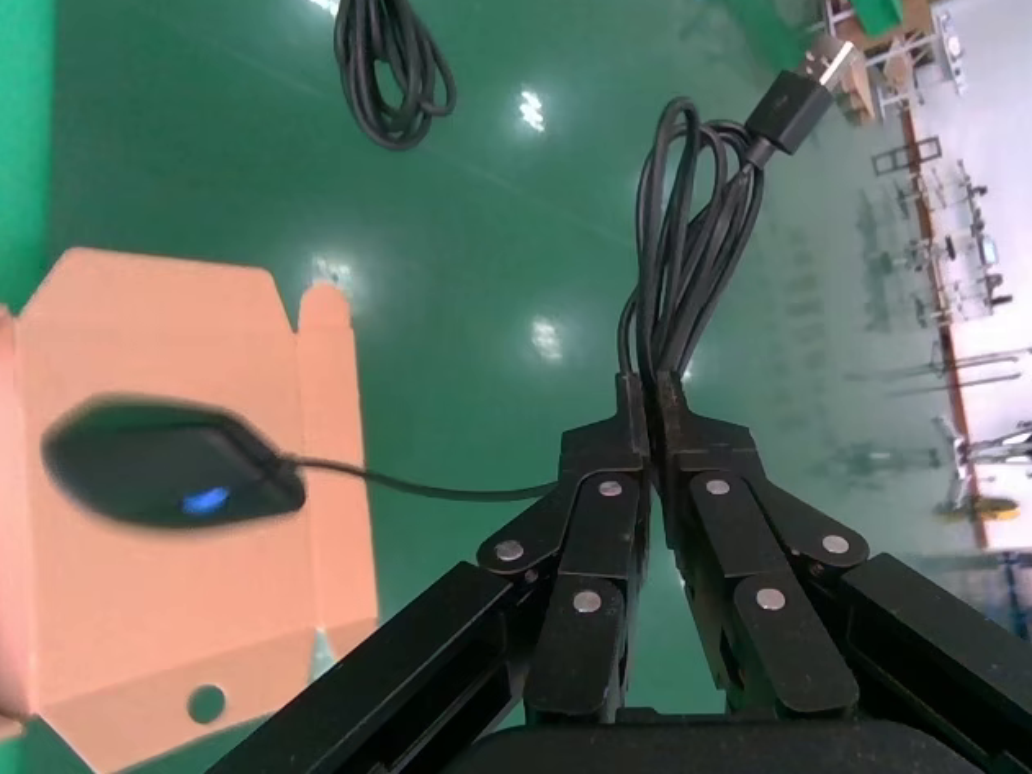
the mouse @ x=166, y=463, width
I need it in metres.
0.085 metres
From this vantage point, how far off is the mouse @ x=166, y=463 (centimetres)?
47.3 centimetres
